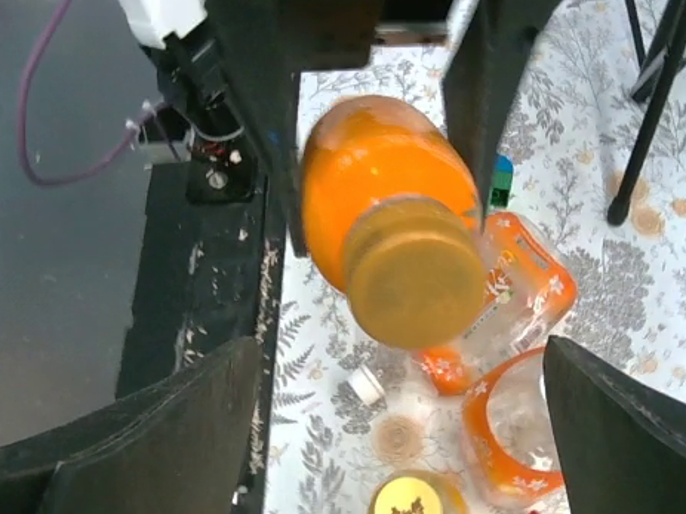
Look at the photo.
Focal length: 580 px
Query: How far in front of the tool tip does the white cap located at <365, 382> sit along the gripper's pointing direction, ignoring sideways offset (millimeters)?
Result: ~147 millimeters
Query: how far from the yellow cap located at <408, 505> are the gripper tips right now
(in millimeters)
Result: ~134 millimeters
Query: Project the fingertip-to-orange bottle located at <391, 212> vector onto the approach axis: how long is it (millimeters)?
Result: ~36 millimeters
Query: left or right for the white cap located at <365, 382>
Result: left
